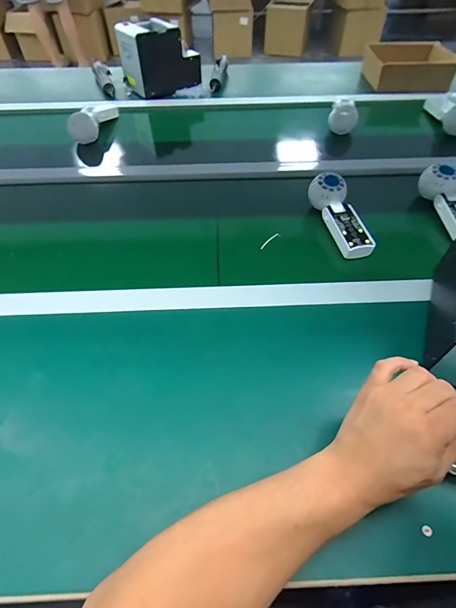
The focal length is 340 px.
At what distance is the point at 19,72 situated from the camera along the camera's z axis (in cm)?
101.5

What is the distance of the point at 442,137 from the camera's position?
0.82 metres

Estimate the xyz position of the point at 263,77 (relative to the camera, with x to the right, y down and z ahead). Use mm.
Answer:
(115, -738, 1111)

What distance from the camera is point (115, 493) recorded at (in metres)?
0.34

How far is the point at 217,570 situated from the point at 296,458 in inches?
5.71

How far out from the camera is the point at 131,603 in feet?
0.74

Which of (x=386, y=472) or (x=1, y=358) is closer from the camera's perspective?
(x=386, y=472)

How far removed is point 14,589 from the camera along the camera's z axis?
288 mm

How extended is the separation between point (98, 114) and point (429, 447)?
861 mm

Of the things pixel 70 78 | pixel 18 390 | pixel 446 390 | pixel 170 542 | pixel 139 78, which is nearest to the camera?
pixel 170 542

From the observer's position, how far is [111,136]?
0.84 meters

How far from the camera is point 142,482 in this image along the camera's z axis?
34.4 cm

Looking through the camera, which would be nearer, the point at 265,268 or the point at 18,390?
the point at 18,390

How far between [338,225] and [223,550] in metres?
0.47

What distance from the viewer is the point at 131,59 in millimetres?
842

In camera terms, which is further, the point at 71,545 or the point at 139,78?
the point at 139,78

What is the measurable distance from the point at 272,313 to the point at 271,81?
99.7cm

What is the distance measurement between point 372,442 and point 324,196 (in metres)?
0.42

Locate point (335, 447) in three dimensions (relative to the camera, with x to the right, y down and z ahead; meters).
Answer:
(0.095, 0.127, 0.302)

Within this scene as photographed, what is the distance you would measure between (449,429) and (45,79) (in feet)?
4.33

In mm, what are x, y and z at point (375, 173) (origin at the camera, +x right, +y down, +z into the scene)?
(318, -282, 733)

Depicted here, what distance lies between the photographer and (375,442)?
27.5 cm

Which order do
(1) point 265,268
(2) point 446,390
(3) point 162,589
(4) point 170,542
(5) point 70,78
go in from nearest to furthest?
(3) point 162,589 → (4) point 170,542 → (2) point 446,390 → (1) point 265,268 → (5) point 70,78
